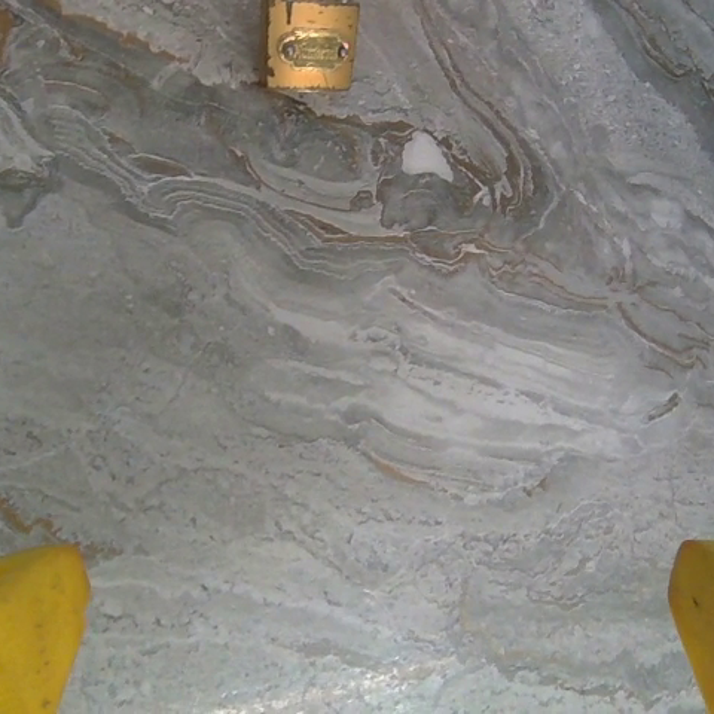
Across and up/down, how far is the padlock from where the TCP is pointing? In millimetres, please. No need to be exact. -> Left: 18 millimetres / up: 80 millimetres.
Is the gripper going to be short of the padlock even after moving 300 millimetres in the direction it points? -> No.
